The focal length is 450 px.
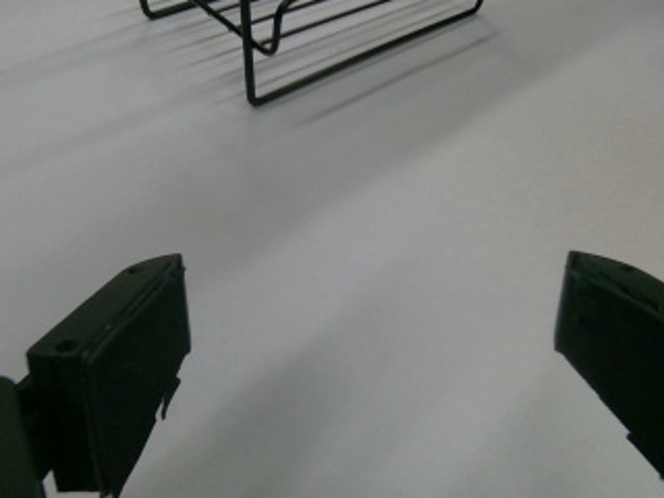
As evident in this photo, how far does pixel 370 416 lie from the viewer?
14.3 centimetres

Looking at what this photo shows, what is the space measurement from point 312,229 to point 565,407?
11.2cm

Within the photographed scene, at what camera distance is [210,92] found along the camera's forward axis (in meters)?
0.23

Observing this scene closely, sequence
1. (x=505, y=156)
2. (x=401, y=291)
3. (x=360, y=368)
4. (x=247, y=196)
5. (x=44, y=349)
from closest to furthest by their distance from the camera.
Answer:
(x=44, y=349) < (x=360, y=368) < (x=401, y=291) < (x=247, y=196) < (x=505, y=156)

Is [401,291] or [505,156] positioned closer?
[401,291]

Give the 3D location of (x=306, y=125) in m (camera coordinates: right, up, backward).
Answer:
(-0.013, 0.062, -0.225)

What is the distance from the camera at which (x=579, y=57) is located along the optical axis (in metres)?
0.29

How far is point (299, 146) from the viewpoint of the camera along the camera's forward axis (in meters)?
0.21

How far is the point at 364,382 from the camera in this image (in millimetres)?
149

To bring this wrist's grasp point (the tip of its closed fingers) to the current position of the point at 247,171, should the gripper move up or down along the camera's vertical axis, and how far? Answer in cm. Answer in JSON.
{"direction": "up", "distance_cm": 4.2}

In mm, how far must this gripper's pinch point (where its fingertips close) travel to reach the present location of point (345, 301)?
55

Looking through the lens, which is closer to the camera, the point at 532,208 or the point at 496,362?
the point at 496,362

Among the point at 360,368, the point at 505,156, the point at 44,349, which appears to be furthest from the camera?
the point at 505,156

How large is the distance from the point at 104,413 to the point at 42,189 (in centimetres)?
15.7

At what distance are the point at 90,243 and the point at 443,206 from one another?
5.75 inches

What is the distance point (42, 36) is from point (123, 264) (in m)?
0.17

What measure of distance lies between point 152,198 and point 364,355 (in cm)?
10.8

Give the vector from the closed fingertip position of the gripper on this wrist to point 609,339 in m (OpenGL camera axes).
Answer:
(0.042, -0.009, 0.032)

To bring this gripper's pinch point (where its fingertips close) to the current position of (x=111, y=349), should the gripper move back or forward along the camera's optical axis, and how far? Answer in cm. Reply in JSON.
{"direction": "back", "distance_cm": 5.0}

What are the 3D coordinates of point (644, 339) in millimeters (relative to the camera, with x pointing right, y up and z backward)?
(51, -15, -74)

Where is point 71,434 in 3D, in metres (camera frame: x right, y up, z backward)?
(-0.036, -0.025, -0.061)

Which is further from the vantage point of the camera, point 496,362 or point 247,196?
point 247,196

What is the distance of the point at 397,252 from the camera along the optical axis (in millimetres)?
184

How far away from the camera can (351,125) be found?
229mm

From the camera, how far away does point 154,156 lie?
201 millimetres

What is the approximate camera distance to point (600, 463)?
0.14 metres

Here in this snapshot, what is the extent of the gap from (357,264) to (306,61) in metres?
0.14
